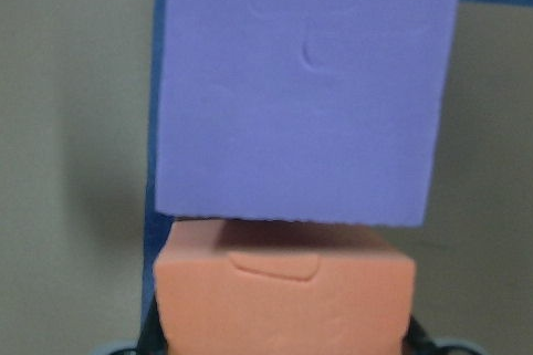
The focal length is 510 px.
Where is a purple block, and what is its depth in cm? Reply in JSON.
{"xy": [309, 29], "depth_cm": 9.8}
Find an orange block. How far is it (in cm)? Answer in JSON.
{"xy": [284, 314], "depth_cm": 11.9}
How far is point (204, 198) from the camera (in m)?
0.102
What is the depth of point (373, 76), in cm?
9.9
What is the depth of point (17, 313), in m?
0.173
